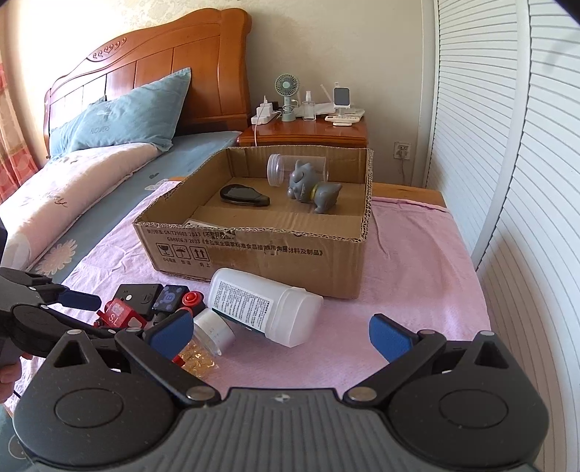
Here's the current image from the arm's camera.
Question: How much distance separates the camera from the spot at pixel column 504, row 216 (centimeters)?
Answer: Around 45.3 cm

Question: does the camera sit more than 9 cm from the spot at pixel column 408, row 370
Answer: No

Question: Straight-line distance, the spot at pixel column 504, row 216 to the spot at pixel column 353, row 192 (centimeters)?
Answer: Around 36.5 cm

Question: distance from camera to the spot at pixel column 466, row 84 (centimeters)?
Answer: Around 65.0 cm

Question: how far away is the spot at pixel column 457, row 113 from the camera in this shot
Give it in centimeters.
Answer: Around 77.1 cm

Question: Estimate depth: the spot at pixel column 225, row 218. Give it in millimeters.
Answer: Around 369 mm

